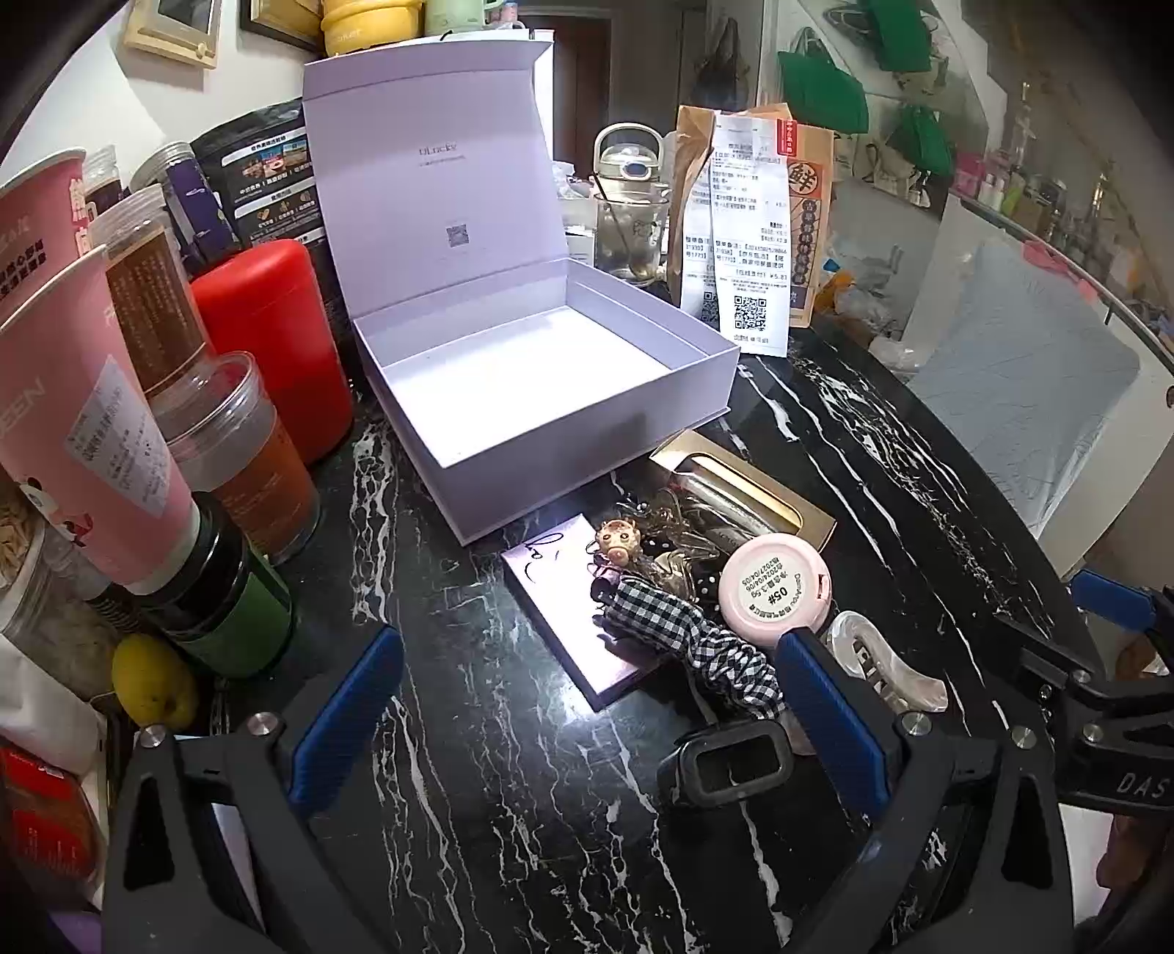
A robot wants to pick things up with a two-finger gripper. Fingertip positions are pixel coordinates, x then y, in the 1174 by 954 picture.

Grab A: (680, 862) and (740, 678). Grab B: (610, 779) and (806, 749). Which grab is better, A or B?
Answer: B

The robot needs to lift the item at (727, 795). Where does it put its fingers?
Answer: [[625, 793], [795, 751]]

